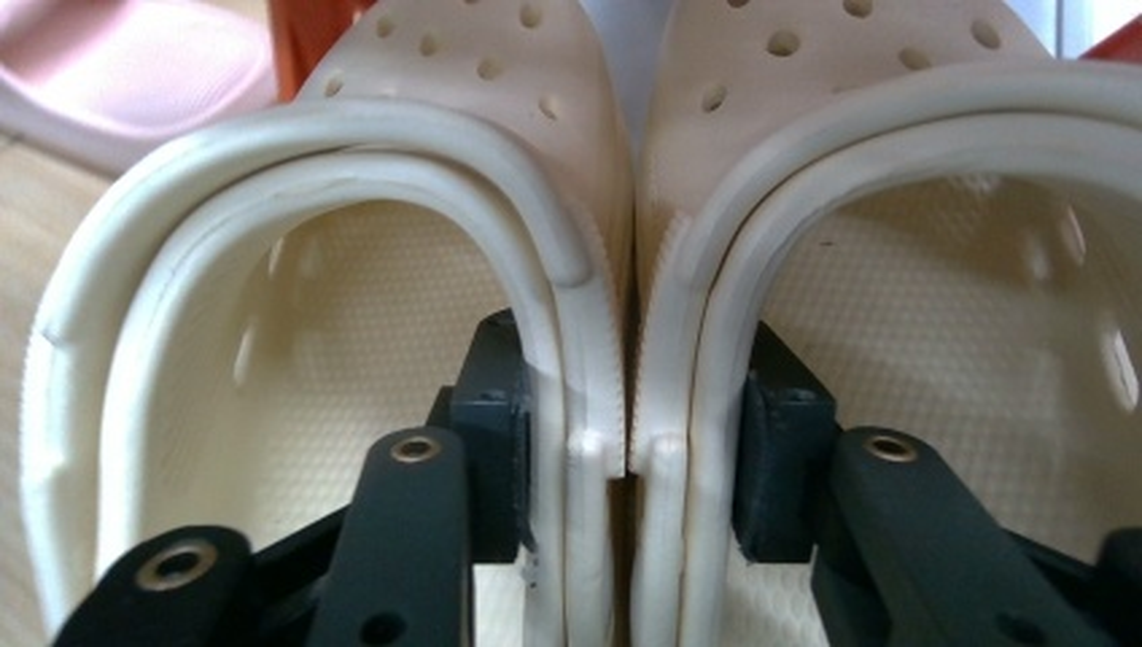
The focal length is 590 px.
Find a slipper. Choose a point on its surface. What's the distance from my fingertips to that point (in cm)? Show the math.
Where the fingertips would meet: pixel (615, 368), depth ≈ 11.2 cm
Slipper: pixel (308, 330), depth ≈ 16.9 cm
Forward = object depth - fingertip depth = 16.9 - 11.2 = 5.7 cm
Right of the fingertips ≈ -8.4 cm
Down from the fingertips ≈ -0.7 cm
Distance = sqrt(forward^2 + right^2 + down^2) = sqrt(5.7^2 + (-8.4)^2 + (-0.7)^2) = 10.2 cm
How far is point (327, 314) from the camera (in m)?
0.171
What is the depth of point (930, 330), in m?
0.141
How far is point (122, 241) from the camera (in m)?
0.082
